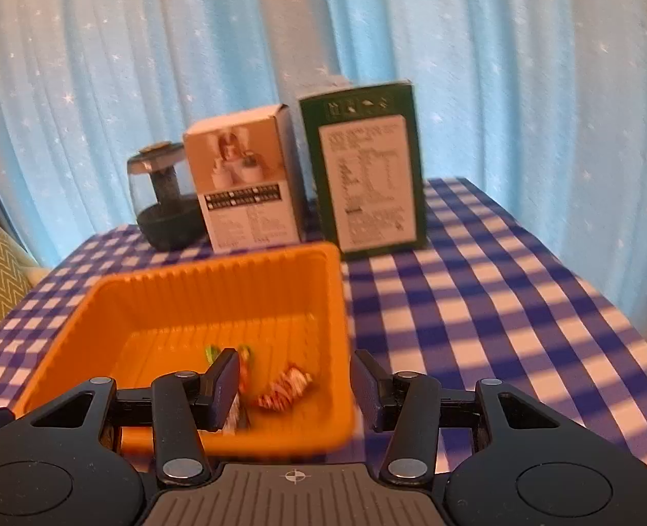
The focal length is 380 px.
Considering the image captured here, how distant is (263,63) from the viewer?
0.754m

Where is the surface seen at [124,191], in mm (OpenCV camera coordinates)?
(-556, -203, 963)

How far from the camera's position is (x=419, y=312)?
1.209 feet

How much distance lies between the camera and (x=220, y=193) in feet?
1.700

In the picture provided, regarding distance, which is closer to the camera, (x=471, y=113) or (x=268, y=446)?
(x=268, y=446)

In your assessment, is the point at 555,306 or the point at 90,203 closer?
the point at 555,306

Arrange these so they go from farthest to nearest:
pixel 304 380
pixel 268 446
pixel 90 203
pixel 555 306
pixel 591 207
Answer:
pixel 90 203 → pixel 591 207 → pixel 555 306 → pixel 304 380 → pixel 268 446

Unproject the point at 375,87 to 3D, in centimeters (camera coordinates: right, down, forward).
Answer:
(5.8, -18.7, 37.8)

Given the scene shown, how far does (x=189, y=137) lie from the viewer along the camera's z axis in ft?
1.583

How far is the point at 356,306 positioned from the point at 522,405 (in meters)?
0.320

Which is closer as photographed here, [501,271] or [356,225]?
[501,271]

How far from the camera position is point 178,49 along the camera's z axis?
696 mm

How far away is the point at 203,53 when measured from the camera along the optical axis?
703 mm

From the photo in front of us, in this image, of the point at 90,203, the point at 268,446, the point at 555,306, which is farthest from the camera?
the point at 90,203

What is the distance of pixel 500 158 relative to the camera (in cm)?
70.9

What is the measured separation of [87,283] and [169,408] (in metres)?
0.581

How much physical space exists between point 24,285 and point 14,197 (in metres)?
0.357

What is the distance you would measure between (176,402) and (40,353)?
0.455 metres

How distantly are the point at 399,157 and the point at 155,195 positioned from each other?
15.33 inches

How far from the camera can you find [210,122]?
1.673 ft

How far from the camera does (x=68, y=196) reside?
1025mm

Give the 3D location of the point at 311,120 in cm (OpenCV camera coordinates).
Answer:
(-1.2, -15.2, 39.0)

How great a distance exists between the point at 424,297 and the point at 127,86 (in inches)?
33.06
